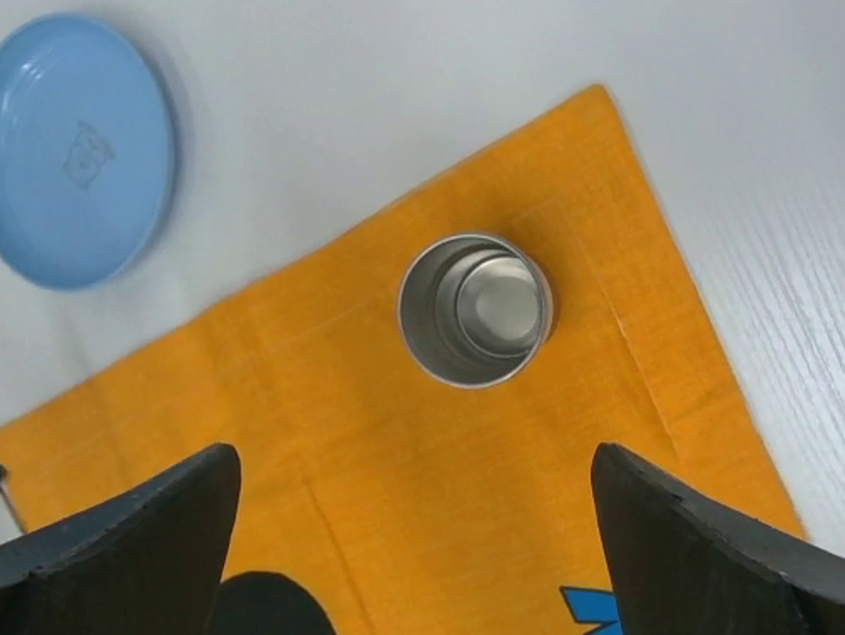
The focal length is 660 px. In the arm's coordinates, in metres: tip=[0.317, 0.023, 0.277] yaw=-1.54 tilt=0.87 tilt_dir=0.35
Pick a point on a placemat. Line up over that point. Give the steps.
Placemat: at (417, 604)
Where the gripper would land: (570, 371)
Error right in the image ≈ -0.100 m
Error up in the image ≈ -0.162 m
Image right, in the arm's axes = (cos(yaw), sin(yaw)) = (cos(-1.54), sin(-1.54)) = (0.031, -1.000)
Image up, in the arm's axes = (-sin(yaw), cos(yaw)) = (1.000, 0.031)
Move = error right × image right + error up × image up = -0.100 × (0.031, -1.000) + (-0.162) × (1.000, 0.031) = (-0.165, 0.095) m
New position = tip + move = (0.317, 0.023) + (-0.165, 0.095) = (0.152, 0.118) m
Distance to move = √((-0.165)² + 0.095²) = 0.190 m
Lined up before moving (within 0.02 m)? 0.190 ≥ 0.02, so no
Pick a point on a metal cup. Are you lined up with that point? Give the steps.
Metal cup: at (476, 299)
Where the gripper would land: (570, 371)
Error right in the image ≈ -0.060 m
Error up in the image ≈ 0.043 m
Image right, in the arm's axes = (cos(yaw), sin(yaw)) = (cos(-1.54), sin(-1.54)) = (0.031, -1.000)
Image up, in the arm's axes = (-sin(yaw), cos(yaw)) = (1.000, 0.031)
Move = error right × image right + error up × image up = -0.060 × (0.031, -1.000) + 0.043 × (1.000, 0.031) = (0.041, 0.061) m
New position = tip + move = (0.317, 0.023) + (0.041, 0.061) = (0.358, 0.084) m
Distance to move = √(0.041² + 0.061²) = 0.073 m
Lined up (within 0.02 m)? 0.073 ≥ 0.02, so no
